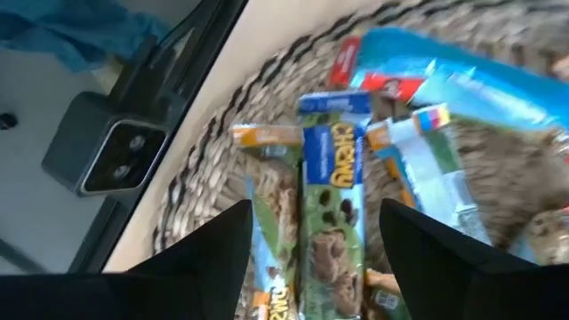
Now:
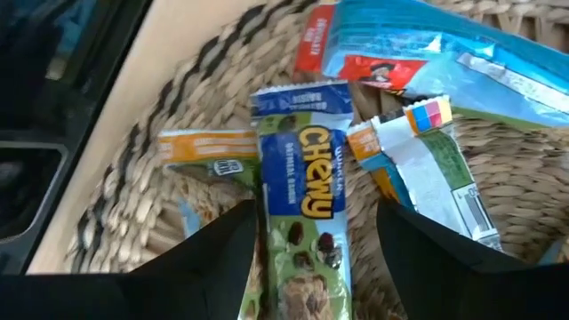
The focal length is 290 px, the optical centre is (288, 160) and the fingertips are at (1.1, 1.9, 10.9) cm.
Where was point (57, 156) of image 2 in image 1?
[162, 135]
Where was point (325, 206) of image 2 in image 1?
[348, 179]
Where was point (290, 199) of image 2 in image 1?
[323, 173]
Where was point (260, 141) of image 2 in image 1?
[303, 132]
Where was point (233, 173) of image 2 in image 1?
[281, 154]
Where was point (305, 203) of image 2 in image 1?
[333, 176]
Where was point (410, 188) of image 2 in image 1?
[411, 172]
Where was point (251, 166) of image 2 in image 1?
[295, 149]
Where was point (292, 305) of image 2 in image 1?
[319, 251]
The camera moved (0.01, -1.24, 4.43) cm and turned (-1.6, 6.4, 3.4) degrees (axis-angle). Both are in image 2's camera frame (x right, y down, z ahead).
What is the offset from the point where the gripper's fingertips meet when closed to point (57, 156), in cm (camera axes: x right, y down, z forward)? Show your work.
In image 1: (162, 135)
Lens distortion: small
Without the rotation = (162, 135) rotated by (1.6, -6.4, -3.4) degrees = (119, 134)
Parallax in x = 119 − 57 = 62 px
Pixels from centre = 119 − 288 = -169 px
Depth = (focal length × move right − pixels from centre × move ahead) / parallax = (290 × 0.01 − (-169) × 4.43) / 62 = (2.9 − (-748.67)) / 62 = 751.57 / 62 = 12.1 cm
Right of the camera ≈ -9.8 cm
Down from the camera ≈ -0.2 cm
Offset = (right, down, depth) − fingertips = (-9.8, -0.2, 12.1) − (1.1, 1.9, 10.9) = (-10.9, -2.1, 1.2) cm
Between the fingers? no
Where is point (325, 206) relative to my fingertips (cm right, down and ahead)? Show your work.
In image 1: (348, 179)
Lens distortion: small
Without the rotation = (348, 179) rotated by (1.6, -6.4, -3.4) degrees = (316, 168)
Parallax in y = 168 − 206 = -38 px
Pixels from centre = 168 − 160 = 8 px
Depth = (focal length × move down − pixels from centre × move ahead) / parallax = (290 × (-1.24) − 8 × 4.43) / (-38) = (-359.6 − 35.44) / (-38) = -395.04 / (-38) = 10.4 cm
Right of the camera = (x − centre x) × depth / focal length = (325 − 288) × 10.4 / 290 = 1.3 cm
Down from the camera = (y − centre y) × depth / focal length = (206 − 160) × 10.4 / 290 = 1.6 cm
Offset = (right, down, depth) − fingertips = (1.3, 1.6, 10.4) − (1.1, 1.9, 10.9) = (0.2, -0.3, -0.5) cm
Between the fingers? yes
